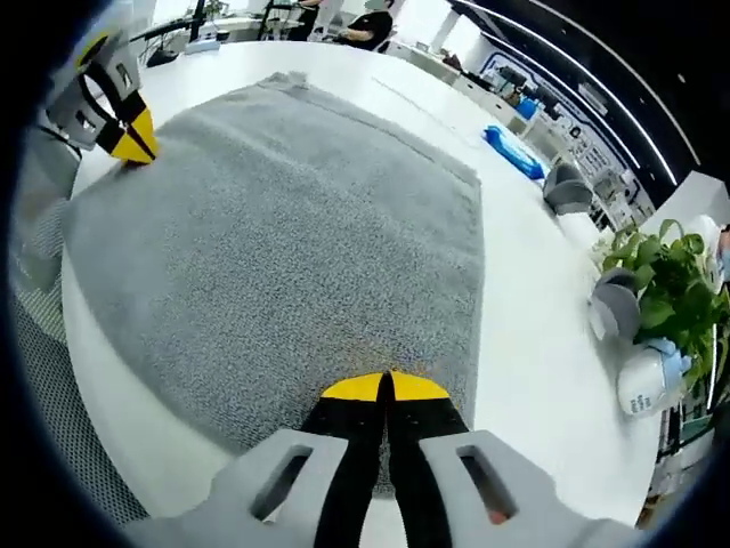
[request] Looking at this photo, is the surface at (322, 81) farther from the camera than the surface at (540, 357)?
[reply] yes
[request] For my depth test, please say which of the white worktop near (536, 343) and the surface at (397, 313) is the farther object. Answer in a sentence.
[reply] It's the white worktop near (536, 343).
[request] Depth to the surface at (311, 65), please. Measure in millimeters. Answer in a sentence.
[reply] The surface at (311, 65) sits about 365 mm away.
[request] From the viewpoint of this shot, is the surface at (230, 362) under 200 mm away?
[reply] yes
[request] From where this photo was taken, how far away is the surface at (343, 295) in millimeters? Tell me briefly.
[reply] Around 136 mm.
